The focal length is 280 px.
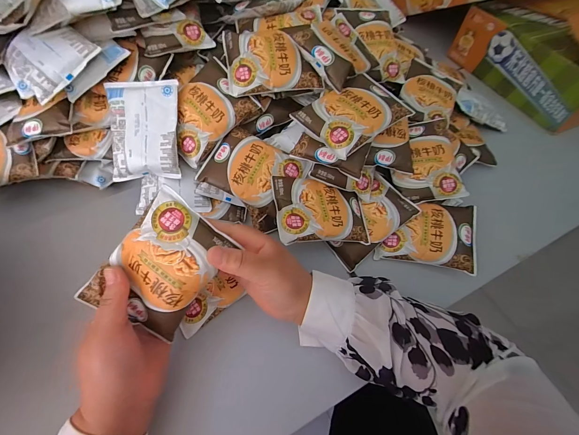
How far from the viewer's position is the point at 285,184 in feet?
1.24

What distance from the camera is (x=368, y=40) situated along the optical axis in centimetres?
43.9

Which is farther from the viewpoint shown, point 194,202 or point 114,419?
point 194,202

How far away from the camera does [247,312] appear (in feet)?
1.19

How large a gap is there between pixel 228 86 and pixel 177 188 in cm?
15.7

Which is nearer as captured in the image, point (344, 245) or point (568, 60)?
point (344, 245)

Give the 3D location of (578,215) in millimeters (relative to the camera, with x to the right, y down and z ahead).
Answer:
(509, -4, 492)

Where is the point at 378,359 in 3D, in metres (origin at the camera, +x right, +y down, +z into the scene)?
(0.089, 0.141, 0.278)

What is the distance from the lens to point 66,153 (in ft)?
1.34

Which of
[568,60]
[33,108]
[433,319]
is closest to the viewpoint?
[433,319]

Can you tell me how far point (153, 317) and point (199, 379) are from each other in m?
0.11

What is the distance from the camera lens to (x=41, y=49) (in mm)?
345

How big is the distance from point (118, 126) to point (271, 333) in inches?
13.36

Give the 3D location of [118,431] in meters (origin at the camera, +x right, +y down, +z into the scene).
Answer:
(-0.144, 0.178, 0.234)

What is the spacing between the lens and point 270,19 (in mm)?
412

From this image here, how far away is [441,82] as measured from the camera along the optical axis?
466 mm

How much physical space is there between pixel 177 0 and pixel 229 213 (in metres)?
0.29

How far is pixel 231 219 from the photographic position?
419 millimetres

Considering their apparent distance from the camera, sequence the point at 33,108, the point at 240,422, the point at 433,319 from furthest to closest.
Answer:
1. the point at 33,108
2. the point at 240,422
3. the point at 433,319

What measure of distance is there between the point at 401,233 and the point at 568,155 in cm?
60.1

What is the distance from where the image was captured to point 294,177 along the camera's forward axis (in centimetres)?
39.0

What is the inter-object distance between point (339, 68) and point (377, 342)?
0.34 metres

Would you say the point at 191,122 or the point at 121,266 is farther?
the point at 191,122
